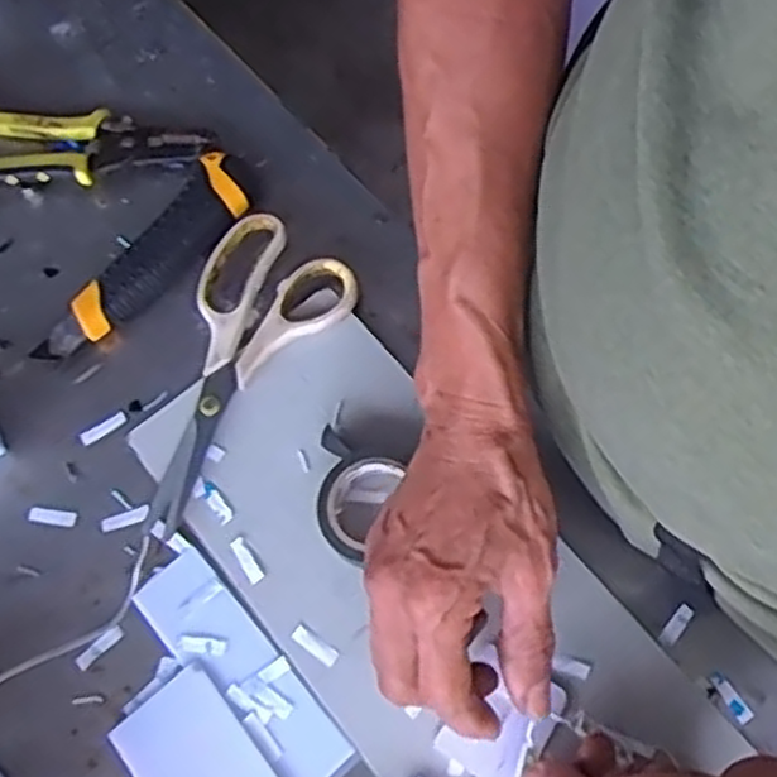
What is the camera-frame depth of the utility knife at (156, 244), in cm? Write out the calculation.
Opposite edges: (226, 157), (34, 356)
Real size across the line of sight ≈ 16.5 cm
Apparent size = √((226 - 34)² + (356 - 157)²) = 277 px
Focal length ≈ 900 px
Distance from the camera = focal length × real size / apparent size = 900 × 16.5 / 277 = 53.6 cm
